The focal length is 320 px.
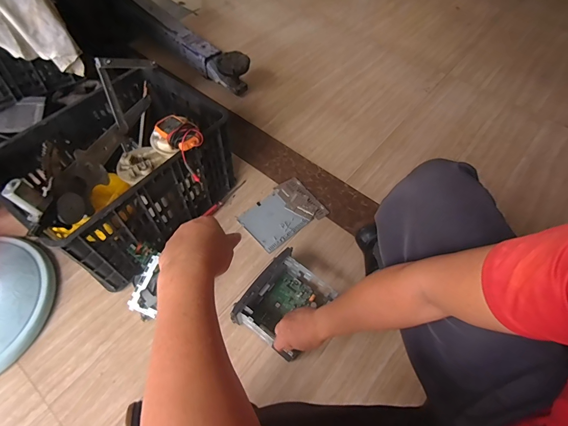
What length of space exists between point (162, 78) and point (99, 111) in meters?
0.199

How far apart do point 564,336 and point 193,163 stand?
30.58 inches

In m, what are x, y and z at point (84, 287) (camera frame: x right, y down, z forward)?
(-0.537, 0.200, 0.865)

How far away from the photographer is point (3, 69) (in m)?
0.845

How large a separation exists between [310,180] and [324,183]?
0.047 meters

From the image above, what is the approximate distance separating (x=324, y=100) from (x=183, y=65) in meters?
0.617

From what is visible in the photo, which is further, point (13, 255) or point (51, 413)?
point (13, 255)

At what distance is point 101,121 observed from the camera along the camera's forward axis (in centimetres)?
92.6

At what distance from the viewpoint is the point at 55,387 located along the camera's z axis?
739 mm

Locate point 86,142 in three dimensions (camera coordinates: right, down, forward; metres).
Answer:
(-0.555, -0.198, 0.905)

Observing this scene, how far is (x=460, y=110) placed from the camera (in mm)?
1322

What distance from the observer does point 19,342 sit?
30.83 inches

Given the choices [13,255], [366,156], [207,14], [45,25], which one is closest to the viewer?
[45,25]

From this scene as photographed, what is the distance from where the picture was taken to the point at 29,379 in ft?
2.466

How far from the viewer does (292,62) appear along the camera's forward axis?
4.934 ft

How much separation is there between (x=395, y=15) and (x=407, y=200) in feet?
6.315

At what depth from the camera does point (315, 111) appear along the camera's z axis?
4.166 ft

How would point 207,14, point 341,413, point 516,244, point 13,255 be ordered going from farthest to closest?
point 207,14
point 13,255
point 341,413
point 516,244

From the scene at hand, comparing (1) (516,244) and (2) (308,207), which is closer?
(1) (516,244)

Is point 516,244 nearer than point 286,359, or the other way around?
point 516,244

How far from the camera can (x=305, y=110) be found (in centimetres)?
126.7

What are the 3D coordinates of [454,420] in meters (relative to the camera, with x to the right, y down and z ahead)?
(0.216, 0.262, 0.407)

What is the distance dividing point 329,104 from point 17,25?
1.007 metres
